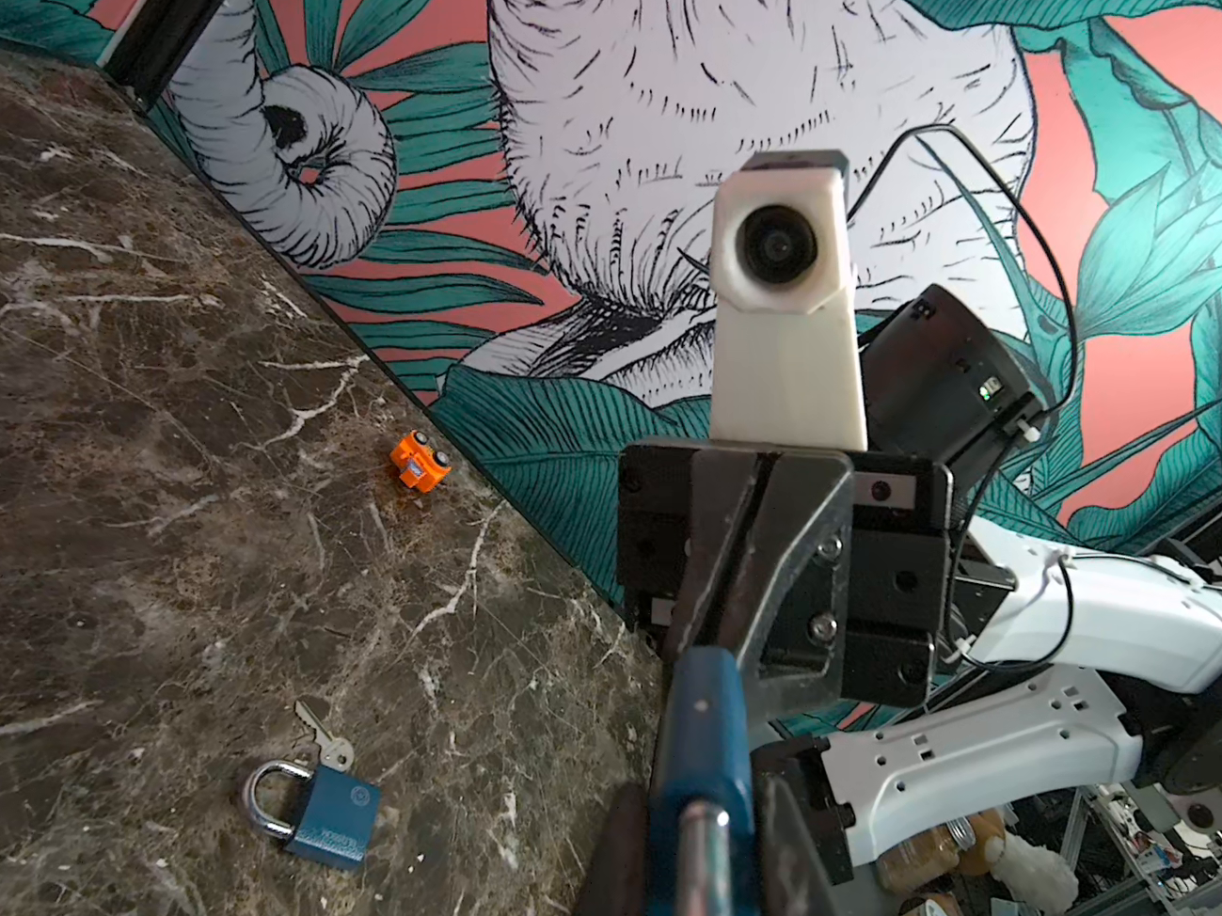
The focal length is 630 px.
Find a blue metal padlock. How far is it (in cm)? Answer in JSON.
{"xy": [326, 835], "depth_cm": 29.9}
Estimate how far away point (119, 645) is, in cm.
29.1
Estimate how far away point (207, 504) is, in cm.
36.9
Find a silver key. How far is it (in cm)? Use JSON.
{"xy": [333, 749], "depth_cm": 33.9}
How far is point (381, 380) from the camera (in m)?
0.579
